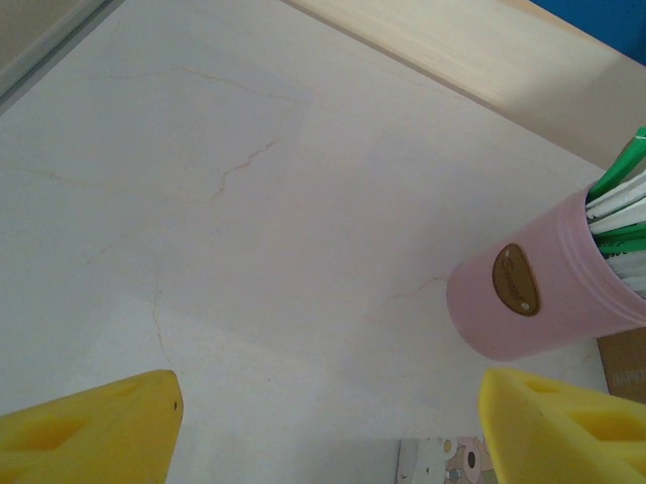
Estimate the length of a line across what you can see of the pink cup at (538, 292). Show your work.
Real size ~ 9.2 cm
Endpoints: (509, 236), (566, 344)
Size in the image = sqrt((566 - 509)**2 + (344 - 236)**2) = 122 px
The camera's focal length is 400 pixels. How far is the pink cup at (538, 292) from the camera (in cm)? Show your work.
Distance from the camera = focal length * real size / size in the image = 400 * 9.2 / 122 = 30.2 cm
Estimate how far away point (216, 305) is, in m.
0.308
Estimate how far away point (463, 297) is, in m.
0.359
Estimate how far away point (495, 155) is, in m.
0.505
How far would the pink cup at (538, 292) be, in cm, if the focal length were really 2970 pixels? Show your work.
Distance from the camera = focal length * real size / size in the image = 2970 * 9.2 / 122 = 224.0 cm
